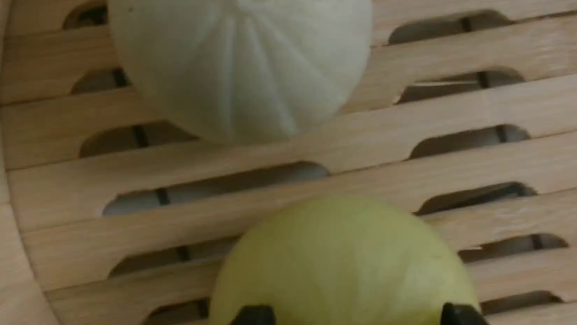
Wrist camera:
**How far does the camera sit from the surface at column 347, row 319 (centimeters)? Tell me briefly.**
Close to 11.1 cm.

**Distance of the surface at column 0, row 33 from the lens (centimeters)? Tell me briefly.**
Estimated at 13.9 cm.

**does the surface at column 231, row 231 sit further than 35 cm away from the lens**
No

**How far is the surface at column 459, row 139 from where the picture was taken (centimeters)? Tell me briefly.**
The depth is 15.0 cm.

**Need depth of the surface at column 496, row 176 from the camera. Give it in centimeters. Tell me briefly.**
I'd say 14.7 cm.

